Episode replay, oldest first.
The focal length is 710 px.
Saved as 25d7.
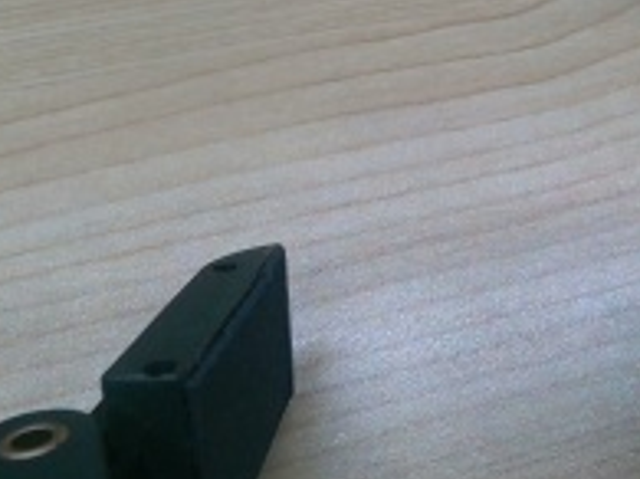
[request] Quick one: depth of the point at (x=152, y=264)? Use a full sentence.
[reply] The picture puts the point at (x=152, y=264) at a depth of 4.9 inches.
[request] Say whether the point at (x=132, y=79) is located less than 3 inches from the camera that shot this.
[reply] No
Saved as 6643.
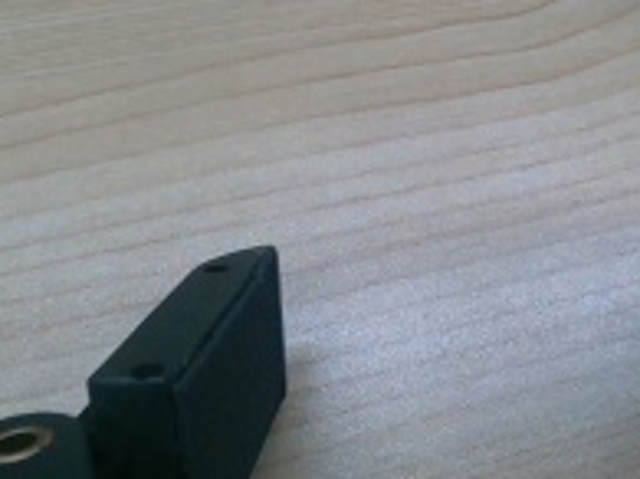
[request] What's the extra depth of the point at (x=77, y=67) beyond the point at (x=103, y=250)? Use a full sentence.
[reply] Relative to the point at (x=103, y=250), the point at (x=77, y=67) is further back by 0.9 inches.
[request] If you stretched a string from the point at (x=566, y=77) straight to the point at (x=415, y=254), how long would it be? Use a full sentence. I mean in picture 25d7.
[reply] From the point at (x=566, y=77) to the point at (x=415, y=254) it is 1.9 inches.
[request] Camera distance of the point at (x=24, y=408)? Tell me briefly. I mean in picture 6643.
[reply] The depth of the point at (x=24, y=408) is 4.5 inches.
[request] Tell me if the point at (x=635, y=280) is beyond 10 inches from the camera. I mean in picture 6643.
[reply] No
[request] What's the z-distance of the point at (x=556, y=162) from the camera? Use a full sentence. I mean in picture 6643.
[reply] The z-distance from the camera to the point at (x=556, y=162) is 4.9 inches.
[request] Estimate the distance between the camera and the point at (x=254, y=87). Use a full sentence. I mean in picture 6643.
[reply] From where the picture was taken, the point at (x=254, y=87) is about 5.6 inches away.
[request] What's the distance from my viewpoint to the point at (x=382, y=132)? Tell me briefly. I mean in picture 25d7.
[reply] The point at (x=382, y=132) sits 5.2 inches from the camera.
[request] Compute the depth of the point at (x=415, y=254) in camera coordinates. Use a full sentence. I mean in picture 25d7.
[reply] The camera is separated from the point at (x=415, y=254) by 4.7 inches.
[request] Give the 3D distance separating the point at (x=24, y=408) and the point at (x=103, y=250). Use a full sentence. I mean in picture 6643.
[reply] The straight-line distance between the point at (x=24, y=408) and the point at (x=103, y=250) is 1.1 inches.
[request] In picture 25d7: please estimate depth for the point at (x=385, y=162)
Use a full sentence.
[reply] In camera coordinates, the point at (x=385, y=162) has a depth of 5.1 inches.
